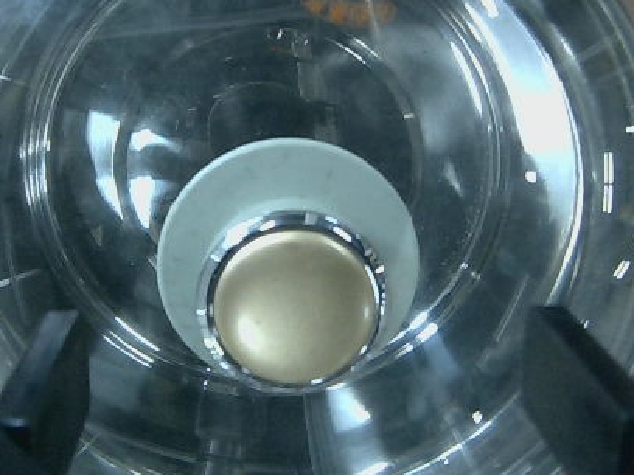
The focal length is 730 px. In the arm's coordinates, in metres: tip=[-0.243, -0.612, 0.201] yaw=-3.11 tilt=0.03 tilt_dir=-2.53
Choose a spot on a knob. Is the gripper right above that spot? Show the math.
Knob: at (297, 303)
Going straight down, the gripper lands at: (302, 327)
Offset right in the picture ≈ -0.001 m
Offset up in the picture ≈ 0.005 m
Picture right, in the arm's axes = (cos(yaw), sin(yaw)) = (cos(-3.11), sin(-3.11)) = (-1.000, -0.032)
Picture up, in the arm's axes = (-sin(yaw), cos(yaw)) = (0.032, -1.000)
Move = offset right × picture right + offset up × picture up = -0.001 × (-1.000, -0.032) + 0.005 × (0.032, -1.000) = (0.001, -0.005) m
New position = tip + move = (-0.243, -0.612) + (0.001, -0.005) = (-0.242, -0.617) m
Length of the move = √(0.001² + (-0.005)²) = 0.005 m
Lined up (within 0.02 m)? 0.005 < 0.02, so yes
